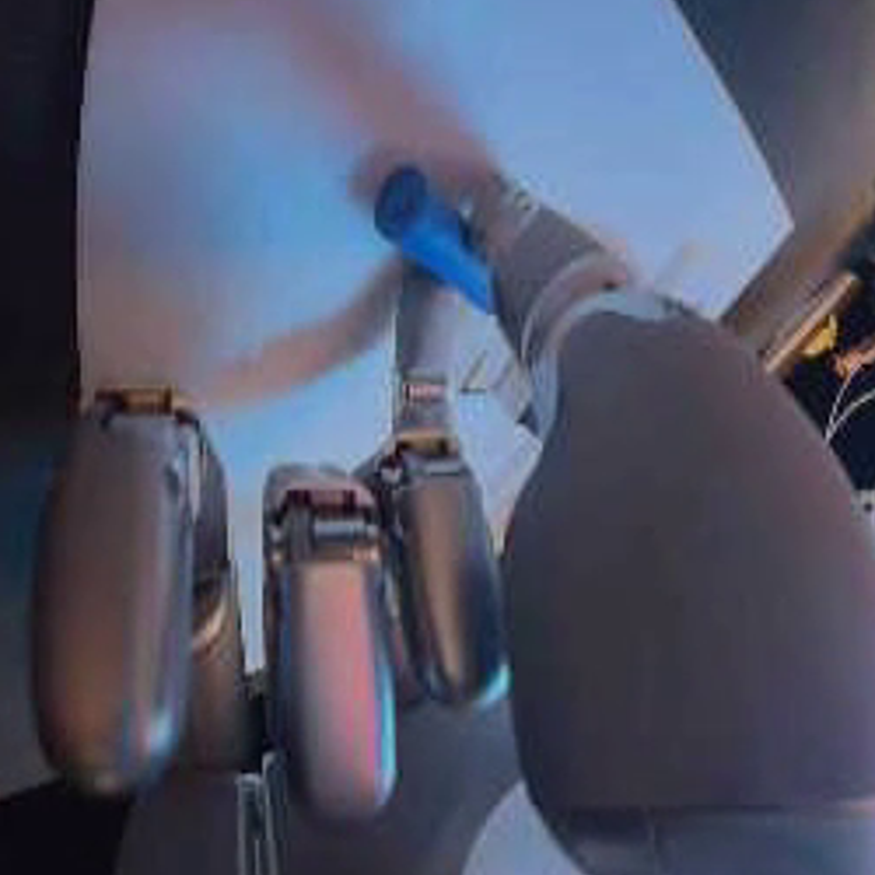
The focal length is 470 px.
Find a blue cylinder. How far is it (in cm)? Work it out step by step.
Location: (425, 225)
Opposite edges: (417, 263), (464, 221)
Apparent size = √((464 - 417)² + (263 - 221)²) = 63 px
Physical size ≈ 1.5 cm
Depth = focal length · physical size / apparent size = 470 · 1.5 / 63 = 11.2 cm
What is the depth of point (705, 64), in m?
0.13
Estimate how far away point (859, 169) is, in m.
0.33
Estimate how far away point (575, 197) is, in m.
0.14
